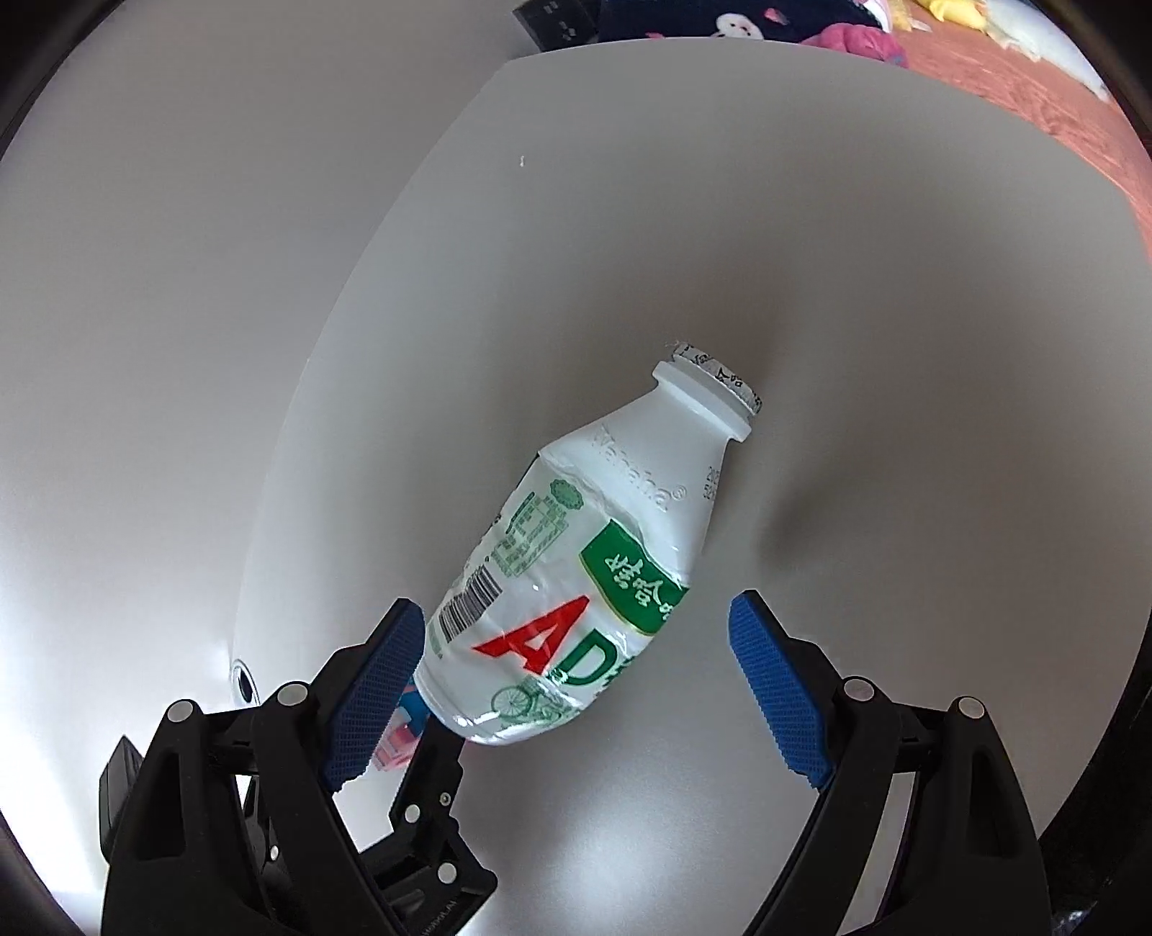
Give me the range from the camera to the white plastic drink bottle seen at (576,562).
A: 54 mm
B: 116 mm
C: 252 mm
B

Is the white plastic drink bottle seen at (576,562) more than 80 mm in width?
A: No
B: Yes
A

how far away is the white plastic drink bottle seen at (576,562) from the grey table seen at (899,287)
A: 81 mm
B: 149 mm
B

